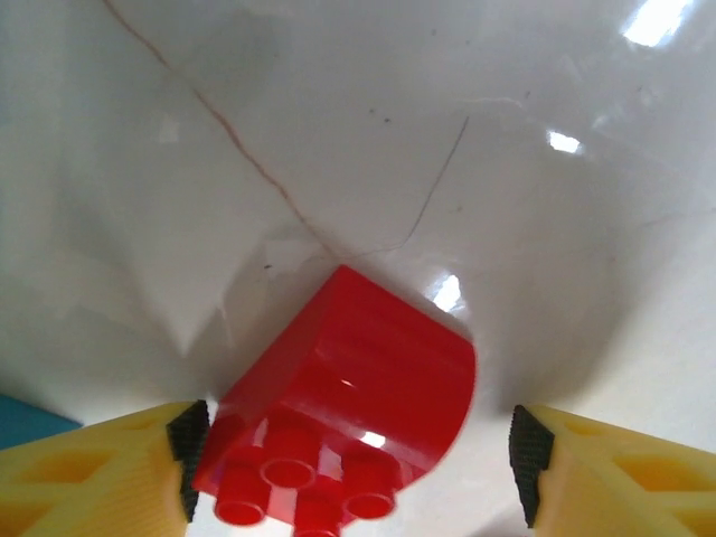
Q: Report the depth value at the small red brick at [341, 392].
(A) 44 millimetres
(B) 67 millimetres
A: B
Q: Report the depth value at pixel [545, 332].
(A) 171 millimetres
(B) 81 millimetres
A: B
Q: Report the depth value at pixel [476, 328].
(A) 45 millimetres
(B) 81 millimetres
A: B
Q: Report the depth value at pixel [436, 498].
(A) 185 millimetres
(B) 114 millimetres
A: B
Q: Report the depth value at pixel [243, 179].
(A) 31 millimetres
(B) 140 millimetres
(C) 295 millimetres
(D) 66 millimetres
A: D
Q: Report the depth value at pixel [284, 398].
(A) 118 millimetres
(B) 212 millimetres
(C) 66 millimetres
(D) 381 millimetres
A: C
